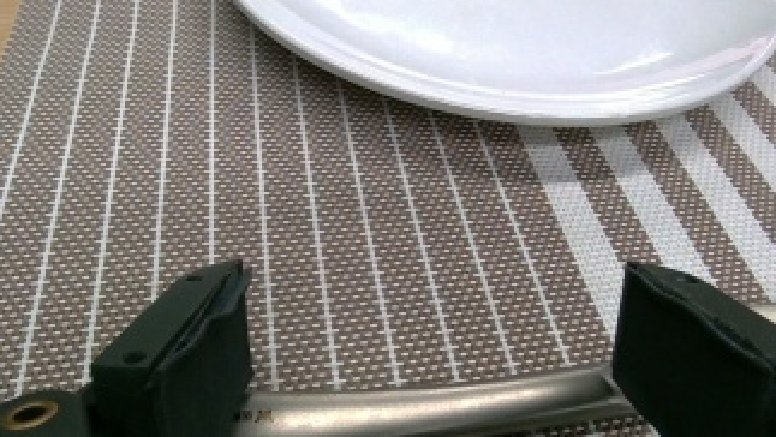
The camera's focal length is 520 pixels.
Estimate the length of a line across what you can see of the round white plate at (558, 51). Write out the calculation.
True size ≈ 14.3 cm
Edge pixels: (291, 50), (774, 50)
Size in the image = 774 - 291 = 483 px
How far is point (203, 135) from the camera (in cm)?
14.7
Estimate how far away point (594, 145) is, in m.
0.155
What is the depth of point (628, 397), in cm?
9.8
